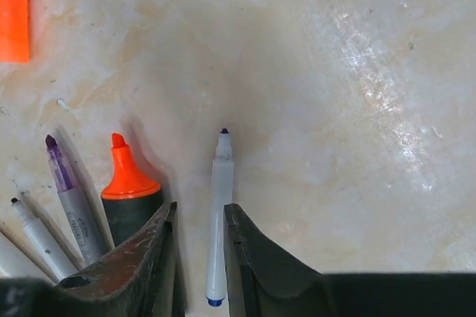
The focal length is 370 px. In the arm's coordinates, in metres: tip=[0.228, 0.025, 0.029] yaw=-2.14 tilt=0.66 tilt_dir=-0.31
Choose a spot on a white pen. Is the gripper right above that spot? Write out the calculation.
White pen: at (223, 167)
Where the gripper would land: (211, 198)
Gap right in the picture ≈ 0.006 m
Gap up in the picture ≈ 0.015 m
Picture right, in the arm's axes = (cos(yaw), sin(yaw)) = (cos(-2.14), sin(-2.14)) = (-0.539, -0.842)
Picture up, in the arm's axes = (-sin(yaw), cos(yaw)) = (0.842, -0.539)
Move = gap right × picture right + gap up × picture up = 0.006 × (-0.539, -0.842) + 0.015 × (0.842, -0.539) = (0.009, -0.013) m
Goal = tip + move = (0.228, 0.025) + (0.009, -0.013) = (0.237, 0.012) m
Length of the move = √(0.009² + (-0.013)²) = 0.016 m
Lined up (within 0.02 m)? 0.016 < 0.02, so yes
